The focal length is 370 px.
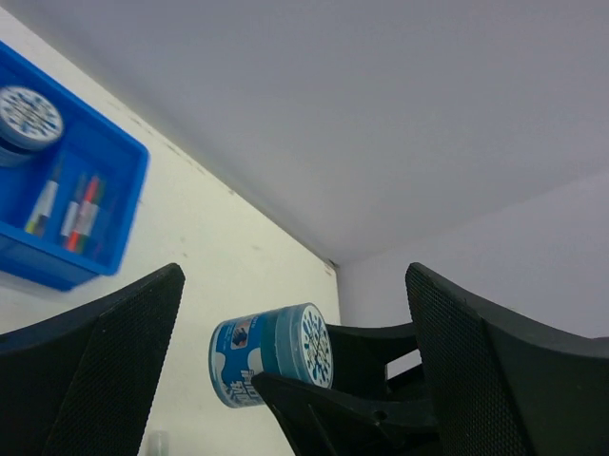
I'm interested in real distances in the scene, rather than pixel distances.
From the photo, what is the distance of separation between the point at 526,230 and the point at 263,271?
65.6cm

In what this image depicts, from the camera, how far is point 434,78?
24.90 inches

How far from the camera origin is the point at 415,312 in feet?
0.47

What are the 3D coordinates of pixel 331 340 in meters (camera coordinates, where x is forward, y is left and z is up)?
(0.299, -0.017, -0.088)

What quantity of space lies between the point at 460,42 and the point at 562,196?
53.3 cm

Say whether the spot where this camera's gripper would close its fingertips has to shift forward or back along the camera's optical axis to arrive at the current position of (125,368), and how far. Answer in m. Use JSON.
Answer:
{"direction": "back", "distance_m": 0.043}

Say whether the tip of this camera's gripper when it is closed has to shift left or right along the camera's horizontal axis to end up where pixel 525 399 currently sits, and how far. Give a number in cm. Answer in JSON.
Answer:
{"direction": "right", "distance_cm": 5.0}

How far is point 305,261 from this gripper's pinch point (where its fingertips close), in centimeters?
81.1

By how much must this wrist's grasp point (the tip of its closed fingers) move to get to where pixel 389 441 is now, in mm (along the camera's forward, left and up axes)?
(64, -54, -97)

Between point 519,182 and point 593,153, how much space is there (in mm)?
150

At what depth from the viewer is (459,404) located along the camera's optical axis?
10.2cm

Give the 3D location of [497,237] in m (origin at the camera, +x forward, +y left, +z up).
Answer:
(0.949, -0.480, -0.016)

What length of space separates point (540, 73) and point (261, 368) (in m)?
0.68

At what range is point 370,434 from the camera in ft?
0.71

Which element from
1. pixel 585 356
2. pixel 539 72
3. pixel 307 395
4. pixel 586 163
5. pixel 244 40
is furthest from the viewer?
pixel 586 163

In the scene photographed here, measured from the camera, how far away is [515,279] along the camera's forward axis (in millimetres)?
875

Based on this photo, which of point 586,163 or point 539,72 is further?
point 586,163

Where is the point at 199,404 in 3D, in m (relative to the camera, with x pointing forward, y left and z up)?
(0.529, 0.160, -0.249)

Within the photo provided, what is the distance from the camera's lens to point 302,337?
0.25m

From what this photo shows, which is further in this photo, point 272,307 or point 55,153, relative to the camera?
point 272,307

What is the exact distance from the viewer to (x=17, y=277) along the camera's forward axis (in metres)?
0.39

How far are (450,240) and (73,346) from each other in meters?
1.01

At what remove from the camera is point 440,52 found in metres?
0.60

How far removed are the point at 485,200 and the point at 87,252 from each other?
82.7 centimetres

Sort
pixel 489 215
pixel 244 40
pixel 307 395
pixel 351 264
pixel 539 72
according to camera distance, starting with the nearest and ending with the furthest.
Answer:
pixel 307 395
pixel 244 40
pixel 539 72
pixel 489 215
pixel 351 264

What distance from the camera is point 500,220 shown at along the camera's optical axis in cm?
95.9
